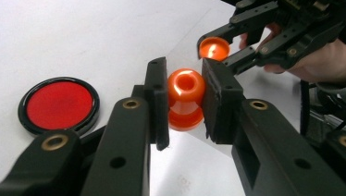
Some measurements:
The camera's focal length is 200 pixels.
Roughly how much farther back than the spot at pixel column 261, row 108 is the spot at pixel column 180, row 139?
The gap is 13 cm.
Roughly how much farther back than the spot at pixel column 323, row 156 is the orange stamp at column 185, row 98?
The gap is 4 cm.
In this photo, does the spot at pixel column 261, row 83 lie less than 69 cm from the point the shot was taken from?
Yes.
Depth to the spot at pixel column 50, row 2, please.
30 cm from the camera.
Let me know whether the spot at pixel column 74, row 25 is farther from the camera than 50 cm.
No.
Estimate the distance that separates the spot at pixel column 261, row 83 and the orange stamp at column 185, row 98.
It comes to 24 cm.
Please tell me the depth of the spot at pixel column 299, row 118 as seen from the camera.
It's about 27 cm away.
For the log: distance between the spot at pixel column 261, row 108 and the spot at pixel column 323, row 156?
It's about 2 cm.
